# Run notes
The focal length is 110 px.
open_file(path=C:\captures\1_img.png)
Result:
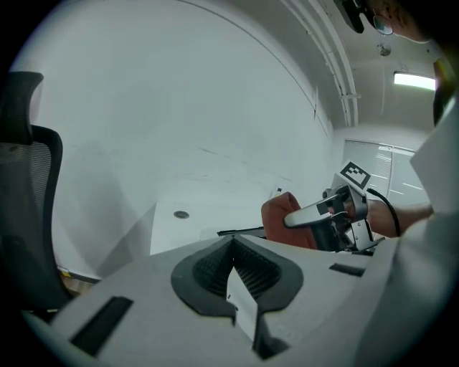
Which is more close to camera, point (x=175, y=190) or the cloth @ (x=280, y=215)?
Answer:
The cloth @ (x=280, y=215).
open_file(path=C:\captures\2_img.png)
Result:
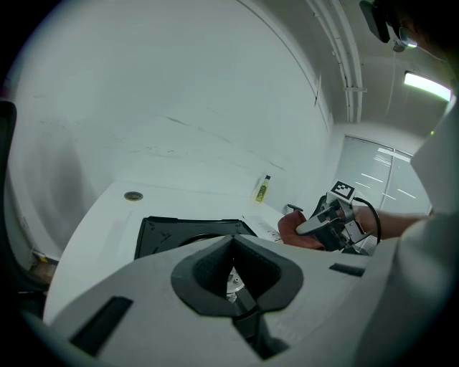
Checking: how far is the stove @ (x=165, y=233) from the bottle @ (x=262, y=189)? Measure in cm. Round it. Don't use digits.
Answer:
Seventy-three centimetres.
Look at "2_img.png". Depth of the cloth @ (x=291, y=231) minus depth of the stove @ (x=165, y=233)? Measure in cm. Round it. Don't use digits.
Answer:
Eight centimetres.
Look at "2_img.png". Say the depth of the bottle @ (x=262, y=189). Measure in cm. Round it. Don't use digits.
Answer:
Eighty centimetres.
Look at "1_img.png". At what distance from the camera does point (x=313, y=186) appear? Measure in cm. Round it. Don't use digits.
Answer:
One hundred fifty-one centimetres.
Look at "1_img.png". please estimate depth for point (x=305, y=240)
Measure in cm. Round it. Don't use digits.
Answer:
Sixteen centimetres.
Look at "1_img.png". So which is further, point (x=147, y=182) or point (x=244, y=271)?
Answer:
Point (x=147, y=182).
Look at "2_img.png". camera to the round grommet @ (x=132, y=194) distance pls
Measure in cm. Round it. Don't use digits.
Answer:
Thirty-two centimetres.
